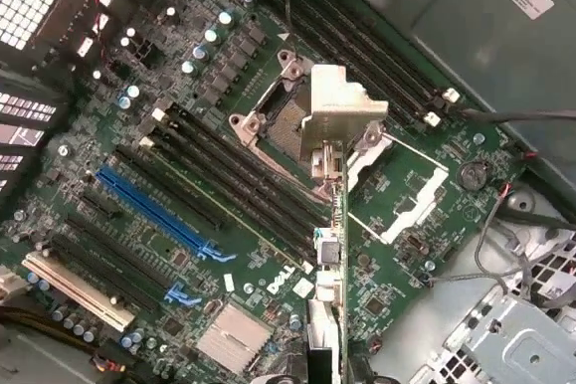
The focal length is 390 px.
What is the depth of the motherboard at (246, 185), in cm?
27.9
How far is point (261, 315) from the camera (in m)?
0.305
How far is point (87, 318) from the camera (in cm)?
29.9
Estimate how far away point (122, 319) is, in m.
0.286
